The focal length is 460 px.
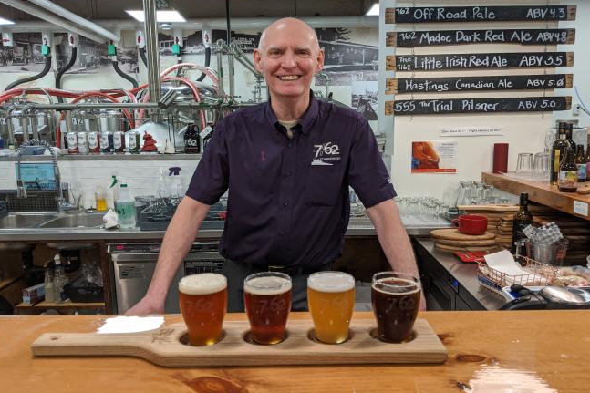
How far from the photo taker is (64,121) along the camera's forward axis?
6691 mm

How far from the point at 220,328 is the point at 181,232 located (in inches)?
37.5

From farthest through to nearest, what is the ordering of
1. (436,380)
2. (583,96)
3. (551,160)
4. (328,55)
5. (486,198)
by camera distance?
(328,55)
(583,96)
(486,198)
(551,160)
(436,380)

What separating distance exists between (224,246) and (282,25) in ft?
3.21

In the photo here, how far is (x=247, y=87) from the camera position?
336 inches

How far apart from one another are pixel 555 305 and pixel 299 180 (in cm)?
107

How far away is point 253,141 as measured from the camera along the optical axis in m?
2.04

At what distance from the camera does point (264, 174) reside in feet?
6.54

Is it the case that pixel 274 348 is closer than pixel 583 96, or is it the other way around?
pixel 274 348

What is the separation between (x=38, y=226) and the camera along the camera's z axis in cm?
353

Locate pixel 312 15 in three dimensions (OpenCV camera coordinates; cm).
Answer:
(31, -317, 809)

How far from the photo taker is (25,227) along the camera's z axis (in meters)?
3.66

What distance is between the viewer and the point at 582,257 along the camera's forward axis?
253 cm

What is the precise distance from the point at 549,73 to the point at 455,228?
4.79ft

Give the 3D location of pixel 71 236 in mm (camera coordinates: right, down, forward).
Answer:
(-1497, 269, 3116)

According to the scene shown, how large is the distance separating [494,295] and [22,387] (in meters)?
1.86

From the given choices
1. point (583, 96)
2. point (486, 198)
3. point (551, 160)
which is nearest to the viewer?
point (551, 160)

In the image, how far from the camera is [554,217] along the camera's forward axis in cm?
272

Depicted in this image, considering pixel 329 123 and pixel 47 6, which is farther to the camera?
pixel 47 6

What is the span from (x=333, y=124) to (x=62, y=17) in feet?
22.1

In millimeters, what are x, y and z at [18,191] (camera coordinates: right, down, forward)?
(-2228, -45, 3754)

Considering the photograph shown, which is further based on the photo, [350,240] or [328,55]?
[328,55]

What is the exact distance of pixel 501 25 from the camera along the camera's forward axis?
3.36 m
